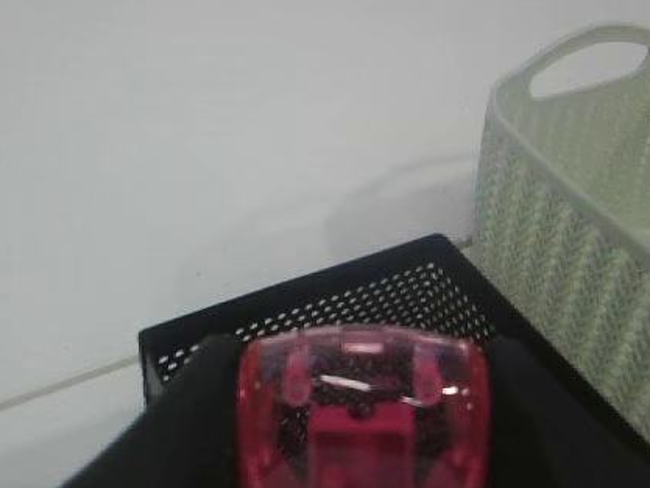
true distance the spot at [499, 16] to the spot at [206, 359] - 47.2 cm.
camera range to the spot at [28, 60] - 41.8 cm.
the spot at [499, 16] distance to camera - 52.6 cm.
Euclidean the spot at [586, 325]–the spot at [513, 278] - 3.6 cm.
